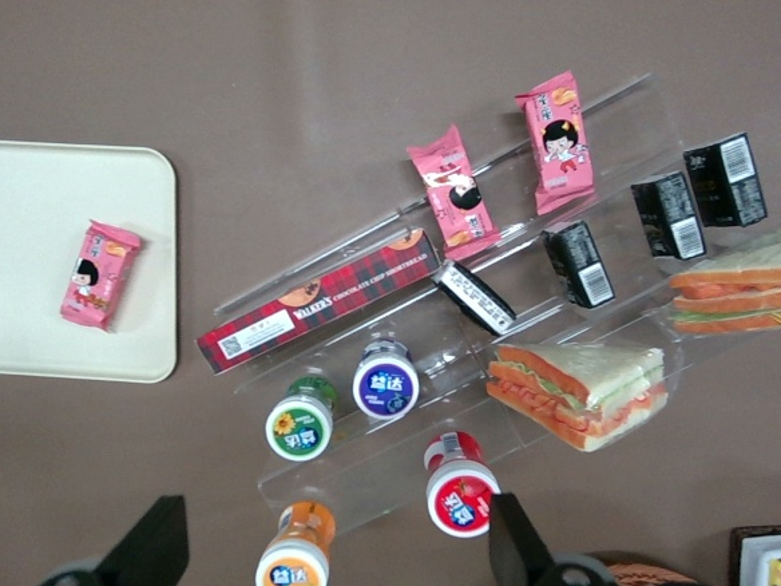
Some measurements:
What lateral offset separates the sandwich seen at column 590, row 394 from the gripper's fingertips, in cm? 14.8 centimetres to the right
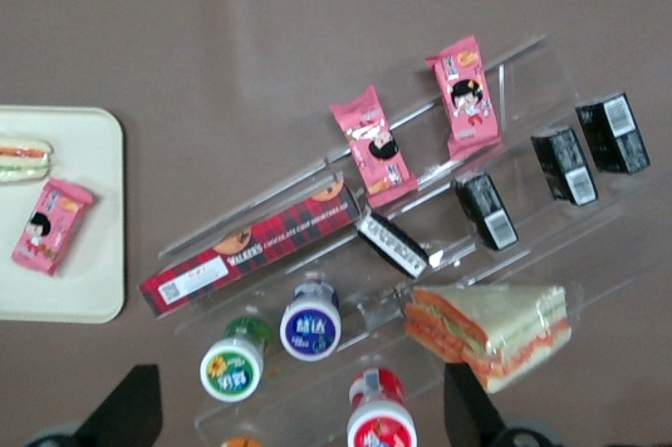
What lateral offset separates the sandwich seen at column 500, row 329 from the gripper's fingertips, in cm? 12.8 centimetres to the right
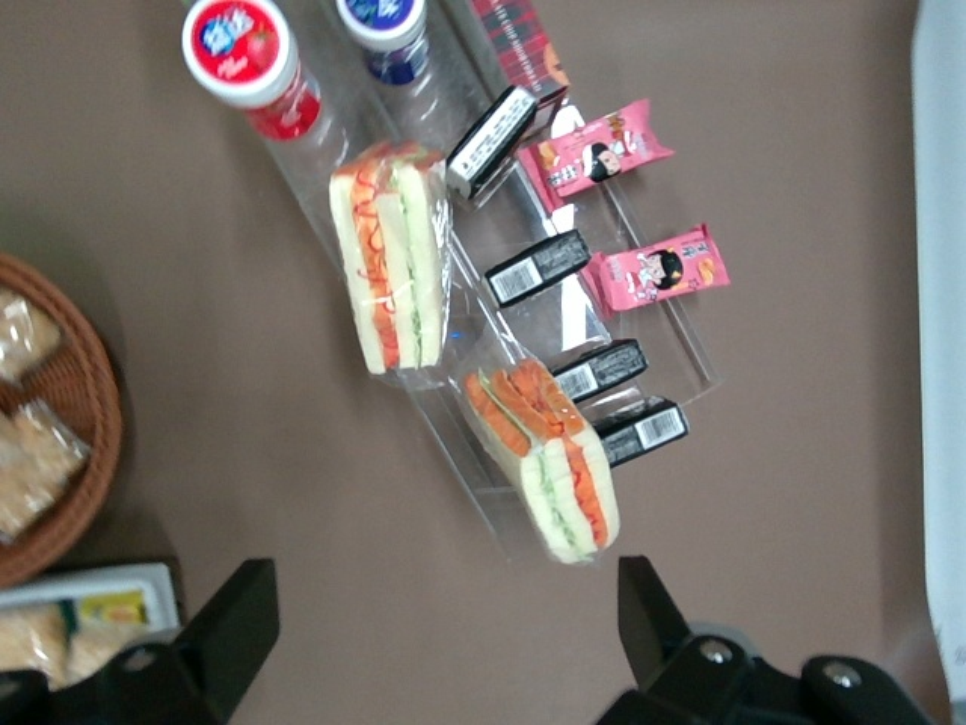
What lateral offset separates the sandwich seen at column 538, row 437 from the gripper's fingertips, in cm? 3.4 centimetres to the right
